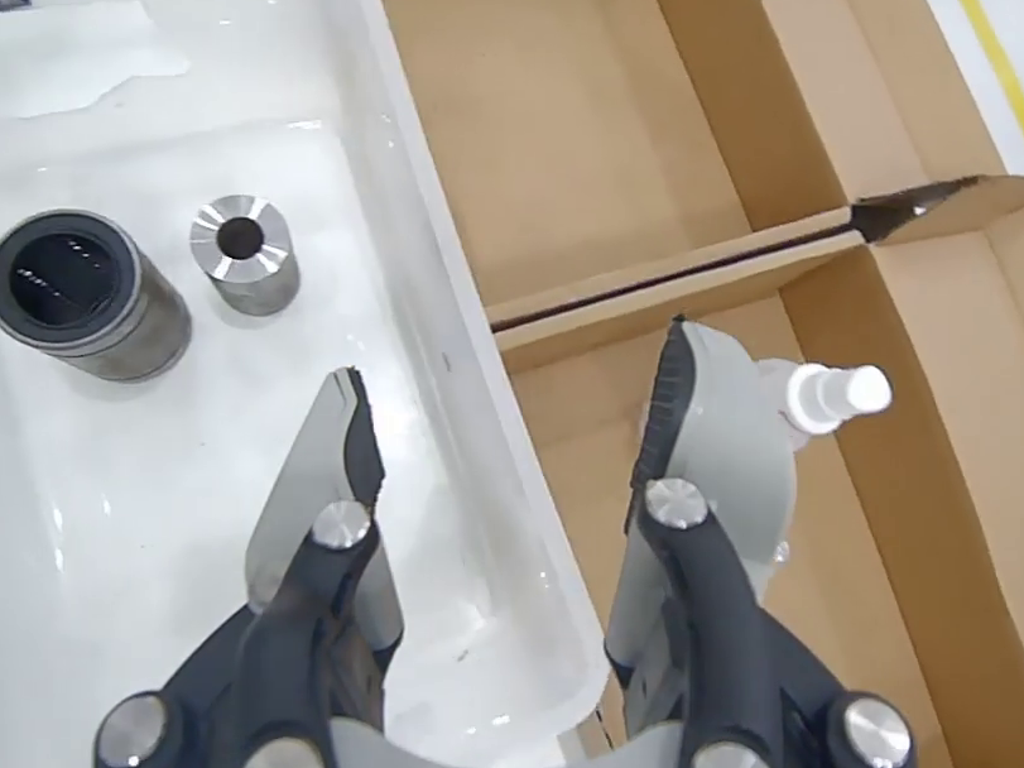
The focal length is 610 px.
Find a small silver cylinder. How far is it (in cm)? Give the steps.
Location: (238, 235)
Opposite edges: (225, 196), (265, 314)
Span in the image = √((265 - 225)² + (314 - 196)²) = 125 px
Real span ≈ 5.3 cm
Distance from the camera = focal length × real span / span in the image = 610 × 5.3 / 125 = 25.9 cm
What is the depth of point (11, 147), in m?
0.256
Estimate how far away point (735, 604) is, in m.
0.076
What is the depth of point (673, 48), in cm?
37.4
